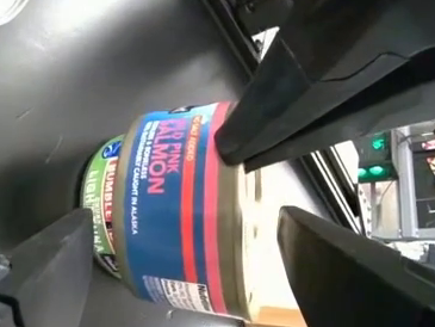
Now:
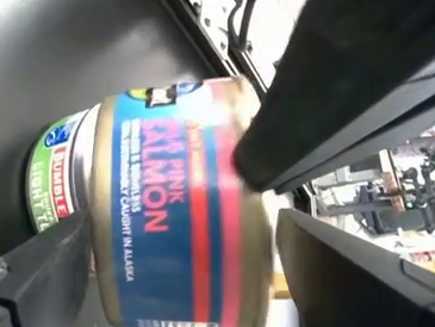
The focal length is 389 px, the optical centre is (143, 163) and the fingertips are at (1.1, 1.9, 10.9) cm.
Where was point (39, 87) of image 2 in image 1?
[103, 106]
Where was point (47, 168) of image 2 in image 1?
[101, 177]
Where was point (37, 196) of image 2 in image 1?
[90, 200]
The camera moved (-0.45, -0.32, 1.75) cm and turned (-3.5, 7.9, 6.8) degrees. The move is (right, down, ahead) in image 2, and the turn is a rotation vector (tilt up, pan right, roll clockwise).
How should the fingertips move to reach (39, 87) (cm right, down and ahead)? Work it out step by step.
In image 1: (103, 106)
Lens distortion: small
With the camera's turn undone = (103, 106) rotated by (3.5, -7.9, -6.8) degrees = (39, 88)
Parallax in y = 88 - 87 = 1 px, too small to triangulate
Depth by eye ≈ 19.8 cm
Right of the camera = (x - centre x) * depth / focal length = (39 - 143) * 19.8 / 389 = -5.3 cm
Down from the camera = (y - centre y) * depth / focal length = (87 - 163) * 19.8 / 389 = -3.9 cm
From the fingertips = (right, down, depth) - fingertips = (-5.3, -3.9, 19.8) - (1.1, 1.9, 10.9) = (-6.4, -5.8, 8.9) cm
Would the fingertips close on that exact spot? no
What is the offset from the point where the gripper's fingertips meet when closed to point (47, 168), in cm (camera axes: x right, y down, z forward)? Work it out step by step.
In image 1: (101, 177)
Lens distortion: small
With the camera's turn undone = (101, 177) rotated by (3.5, -7.9, -6.8) degrees = (46, 162)
Parallax in y = 162 - 168 = -6 px, too small to triangulate
Depth by eye ≈ 16.5 cm
Right of the camera = (x - centre x) * depth / focal length = (47 - 143) * 16.5 / 389 = -4.1 cm
Down from the camera = (y - centre y) * depth / focal length = (168 - 163) * 16.5 / 389 = 0.2 cm
From the fingertips = (right, down, depth) - fingertips = (-4.1, 0.2, 16.5) - (1.1, 1.9, 10.9) = (-5.2, -1.7, 5.6) cm
Would the fingertips close on that exact spot? no
